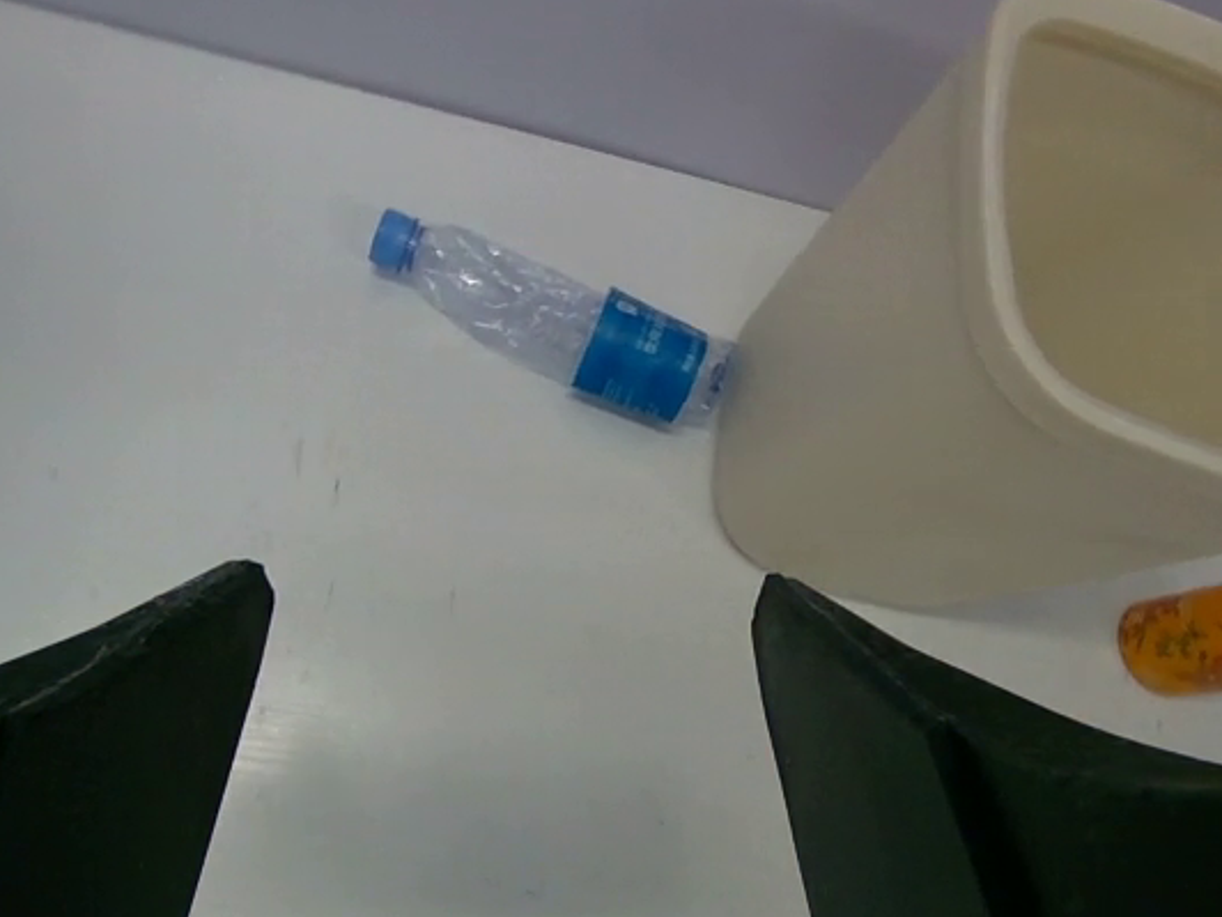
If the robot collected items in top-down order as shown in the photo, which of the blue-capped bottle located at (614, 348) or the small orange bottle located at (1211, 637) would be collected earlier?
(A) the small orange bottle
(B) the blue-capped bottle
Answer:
B
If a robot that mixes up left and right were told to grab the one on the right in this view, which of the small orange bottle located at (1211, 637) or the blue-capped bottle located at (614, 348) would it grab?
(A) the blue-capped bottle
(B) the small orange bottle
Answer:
A
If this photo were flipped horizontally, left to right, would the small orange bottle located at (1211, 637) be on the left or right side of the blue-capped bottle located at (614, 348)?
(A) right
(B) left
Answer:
B
